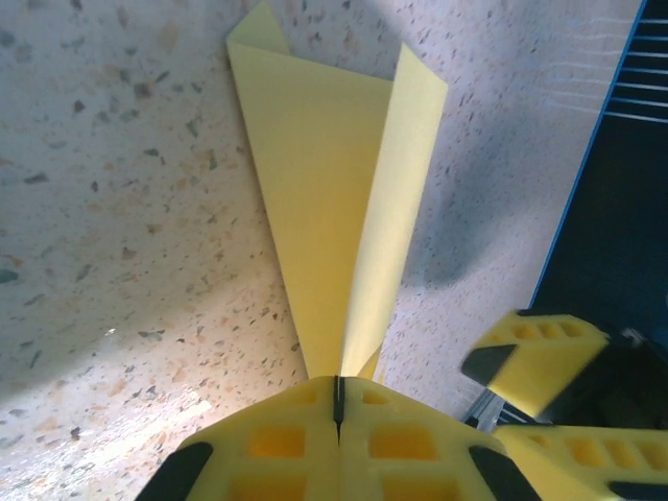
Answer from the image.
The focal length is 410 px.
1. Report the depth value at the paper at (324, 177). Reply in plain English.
The paper at (324, 177) sits about 0.124 meters away.
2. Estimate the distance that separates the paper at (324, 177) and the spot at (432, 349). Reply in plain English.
About 0.194 meters, straight-line.
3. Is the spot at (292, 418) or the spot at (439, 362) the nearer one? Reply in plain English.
Closer: the spot at (292, 418)
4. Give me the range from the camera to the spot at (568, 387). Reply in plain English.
I'd estimate 0.198 meters.
